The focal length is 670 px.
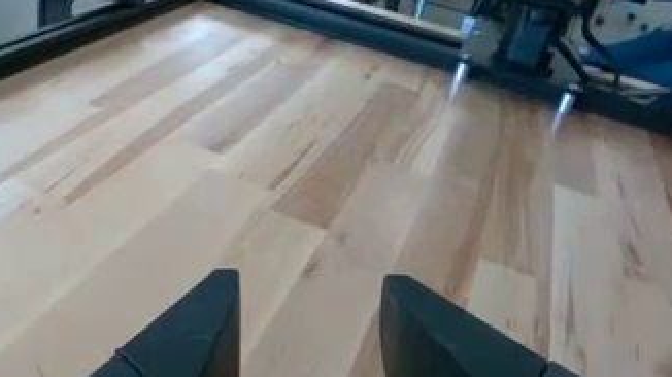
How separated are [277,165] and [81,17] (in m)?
0.267

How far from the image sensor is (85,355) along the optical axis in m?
0.276

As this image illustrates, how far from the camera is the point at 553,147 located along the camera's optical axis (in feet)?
1.923

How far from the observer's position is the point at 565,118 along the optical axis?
0.654 meters

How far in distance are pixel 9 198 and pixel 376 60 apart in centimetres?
42.4

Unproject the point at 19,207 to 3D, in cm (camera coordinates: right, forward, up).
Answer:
(-17.7, 35.4, -1.0)

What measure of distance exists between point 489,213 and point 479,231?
30 mm

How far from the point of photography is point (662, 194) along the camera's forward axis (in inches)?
21.54

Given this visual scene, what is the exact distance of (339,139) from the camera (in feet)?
1.691

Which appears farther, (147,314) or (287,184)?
(287,184)

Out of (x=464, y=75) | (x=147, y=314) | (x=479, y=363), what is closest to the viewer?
(x=479, y=363)

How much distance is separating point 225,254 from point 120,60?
0.278 m

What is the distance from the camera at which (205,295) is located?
93 millimetres

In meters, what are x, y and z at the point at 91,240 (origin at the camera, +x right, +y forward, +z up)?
(-0.131, 0.343, -0.028)

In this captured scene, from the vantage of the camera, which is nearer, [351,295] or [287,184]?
[351,295]

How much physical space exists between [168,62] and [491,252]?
1.065 ft

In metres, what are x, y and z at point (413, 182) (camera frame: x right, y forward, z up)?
(0.052, 0.479, 0.004)

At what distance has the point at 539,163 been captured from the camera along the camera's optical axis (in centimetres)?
55.0

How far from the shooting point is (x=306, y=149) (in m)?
0.486

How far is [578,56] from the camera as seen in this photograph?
71.0 cm

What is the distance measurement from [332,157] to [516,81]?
0.934ft

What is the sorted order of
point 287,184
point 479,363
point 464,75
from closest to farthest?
1. point 479,363
2. point 287,184
3. point 464,75

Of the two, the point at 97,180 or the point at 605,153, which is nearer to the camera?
the point at 97,180
